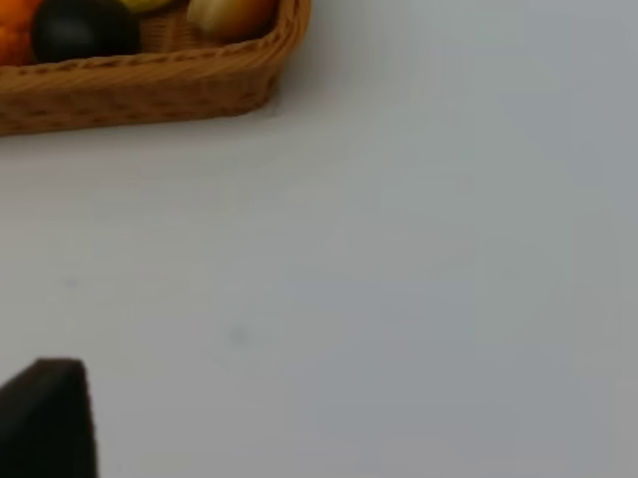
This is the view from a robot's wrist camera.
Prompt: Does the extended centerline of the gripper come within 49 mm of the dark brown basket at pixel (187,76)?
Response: nope

